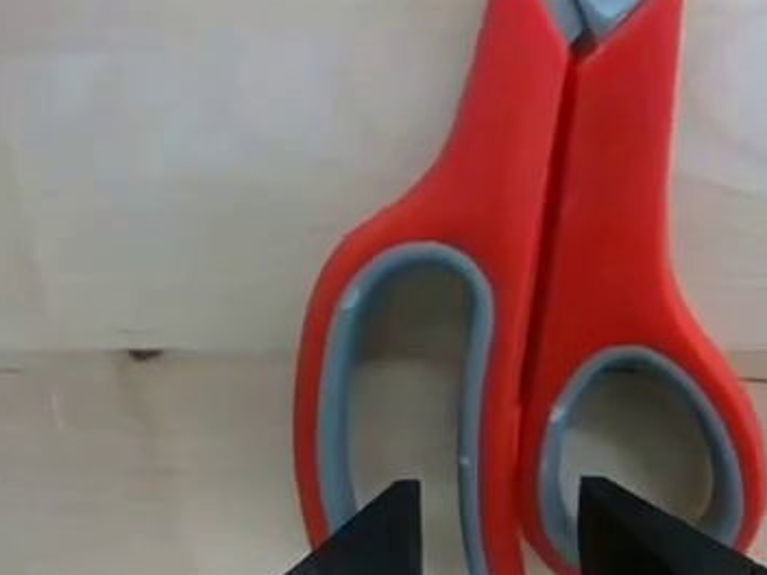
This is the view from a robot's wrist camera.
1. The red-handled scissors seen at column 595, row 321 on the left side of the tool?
no
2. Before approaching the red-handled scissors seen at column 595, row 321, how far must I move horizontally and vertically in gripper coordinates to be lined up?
right by 12mm, then up by 29mm
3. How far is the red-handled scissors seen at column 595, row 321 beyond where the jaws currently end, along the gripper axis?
5mm
